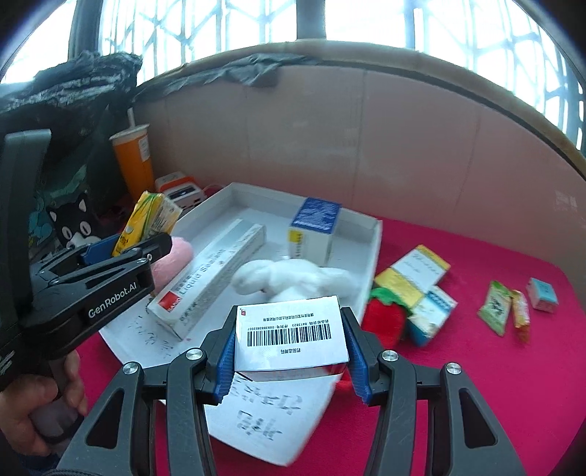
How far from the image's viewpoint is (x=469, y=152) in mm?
254

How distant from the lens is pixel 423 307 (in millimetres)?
203

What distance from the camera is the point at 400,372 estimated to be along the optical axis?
64 millimetres

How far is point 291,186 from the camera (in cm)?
40.6

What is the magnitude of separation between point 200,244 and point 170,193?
0.450ft

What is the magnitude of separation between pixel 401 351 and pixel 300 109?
36.4 centimetres

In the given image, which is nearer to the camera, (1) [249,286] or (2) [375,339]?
(2) [375,339]

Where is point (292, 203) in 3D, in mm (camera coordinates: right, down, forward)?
(4, -76, 343)

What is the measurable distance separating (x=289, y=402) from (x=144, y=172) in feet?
1.557

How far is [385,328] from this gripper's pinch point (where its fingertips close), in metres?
0.099

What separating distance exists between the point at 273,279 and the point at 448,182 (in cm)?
33.4

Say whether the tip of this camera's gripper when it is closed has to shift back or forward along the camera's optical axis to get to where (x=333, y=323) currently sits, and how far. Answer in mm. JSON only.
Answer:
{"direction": "back", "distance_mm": 37}

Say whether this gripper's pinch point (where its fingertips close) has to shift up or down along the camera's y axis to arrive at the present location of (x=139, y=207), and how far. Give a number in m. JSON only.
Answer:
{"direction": "up", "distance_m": 0.073}

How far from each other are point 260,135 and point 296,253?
0.753 ft

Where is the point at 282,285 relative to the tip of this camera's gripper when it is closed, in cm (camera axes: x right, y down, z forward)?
(-0.8, -0.7, 7.2)

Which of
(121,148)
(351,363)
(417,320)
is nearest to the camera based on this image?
(351,363)

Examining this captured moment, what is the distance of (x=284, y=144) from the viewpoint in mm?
358

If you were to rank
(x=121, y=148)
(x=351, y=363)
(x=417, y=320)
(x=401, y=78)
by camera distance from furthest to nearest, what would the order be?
(x=121, y=148), (x=401, y=78), (x=417, y=320), (x=351, y=363)

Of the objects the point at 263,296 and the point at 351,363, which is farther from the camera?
the point at 263,296

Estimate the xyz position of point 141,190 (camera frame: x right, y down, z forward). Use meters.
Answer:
(-0.319, -0.133, 0.397)

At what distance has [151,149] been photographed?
0.436m

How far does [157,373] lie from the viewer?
0.213 feet

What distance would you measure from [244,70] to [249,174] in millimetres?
203

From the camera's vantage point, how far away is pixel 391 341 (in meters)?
0.173

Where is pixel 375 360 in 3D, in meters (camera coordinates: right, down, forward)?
(0.031, 0.039, 0.070)

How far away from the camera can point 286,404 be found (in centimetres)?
15.9
